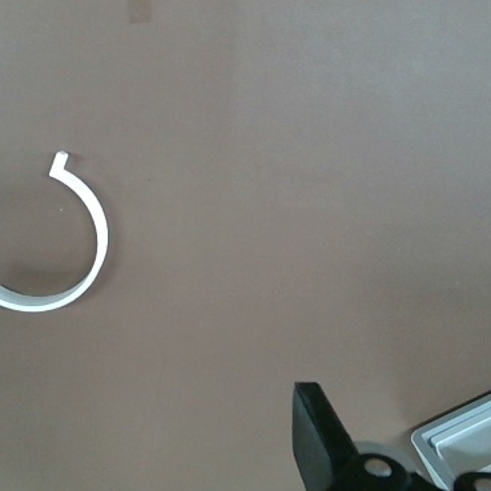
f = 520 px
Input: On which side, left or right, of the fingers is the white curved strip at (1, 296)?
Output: left
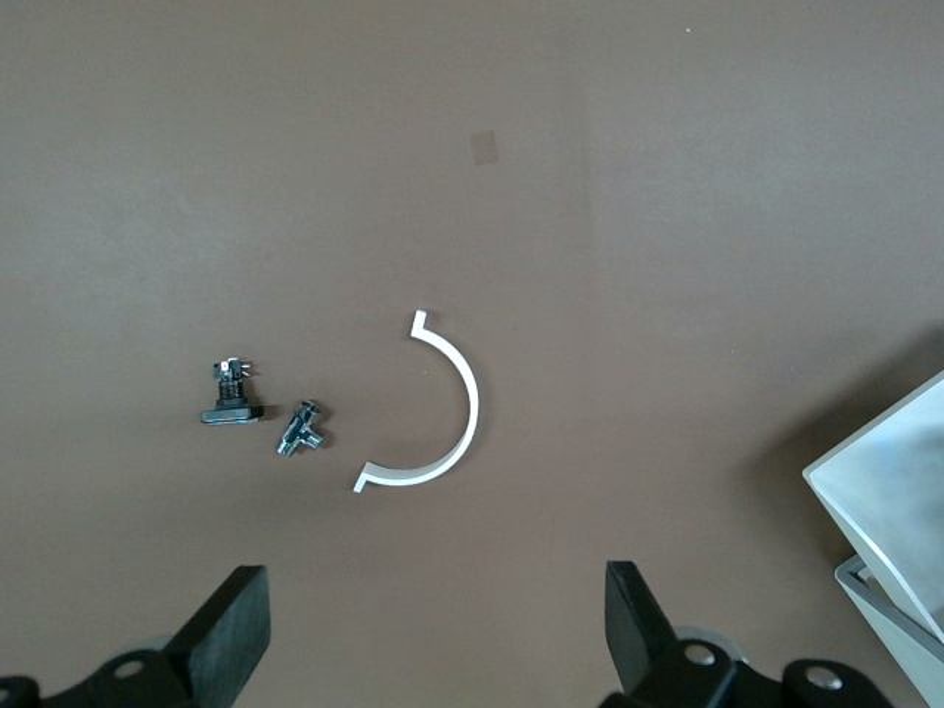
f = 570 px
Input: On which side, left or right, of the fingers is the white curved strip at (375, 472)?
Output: left
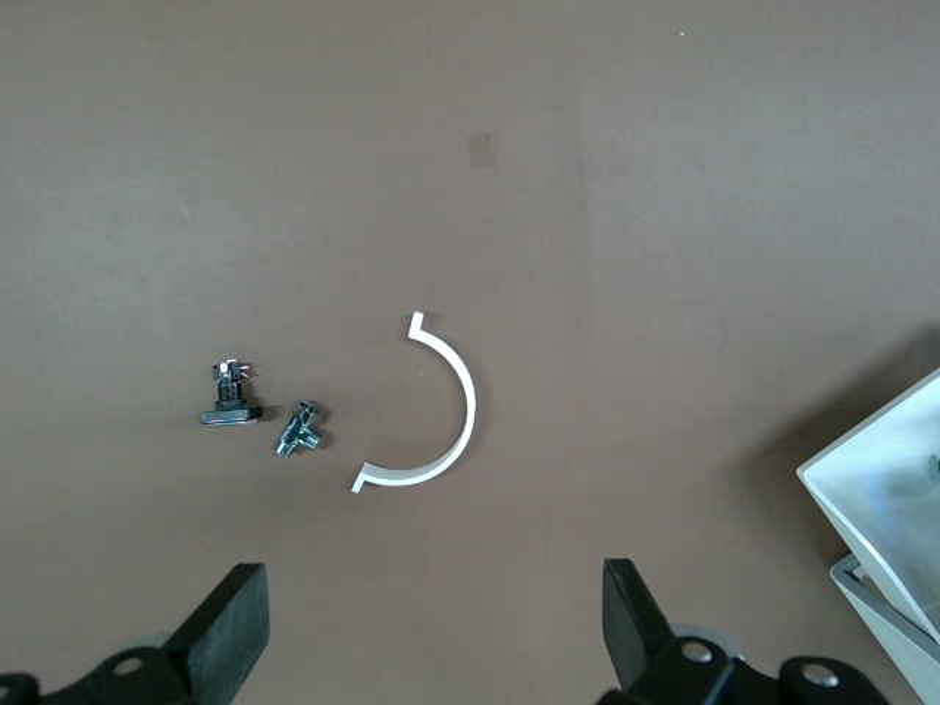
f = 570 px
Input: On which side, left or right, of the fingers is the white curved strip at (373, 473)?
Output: left
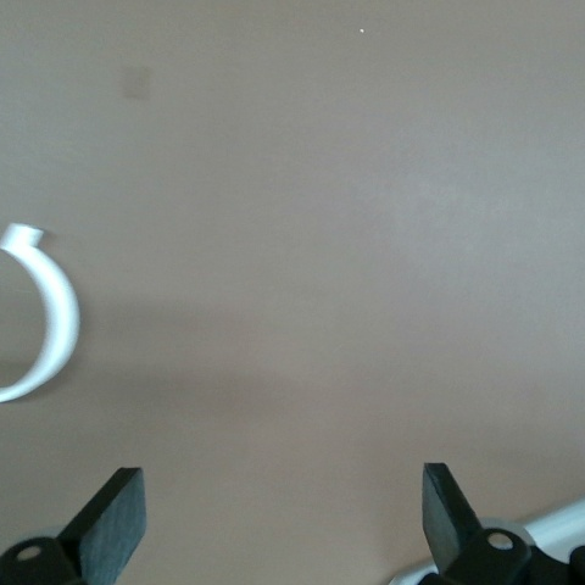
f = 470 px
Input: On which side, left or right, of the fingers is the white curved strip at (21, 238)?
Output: left
